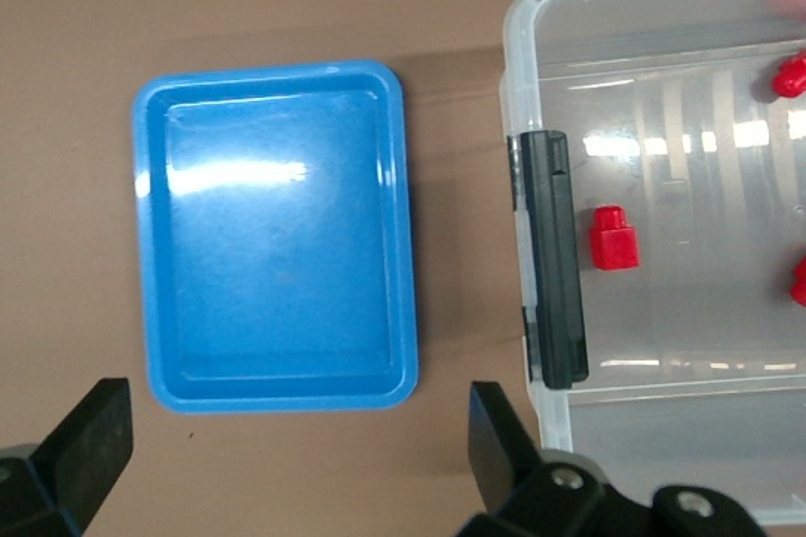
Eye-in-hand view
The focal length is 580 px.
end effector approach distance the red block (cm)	35.8
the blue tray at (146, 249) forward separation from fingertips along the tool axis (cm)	40.2
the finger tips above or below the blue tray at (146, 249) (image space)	below
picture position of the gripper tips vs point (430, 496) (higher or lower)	higher
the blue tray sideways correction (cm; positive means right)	-17.8
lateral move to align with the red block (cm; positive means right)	+26.4
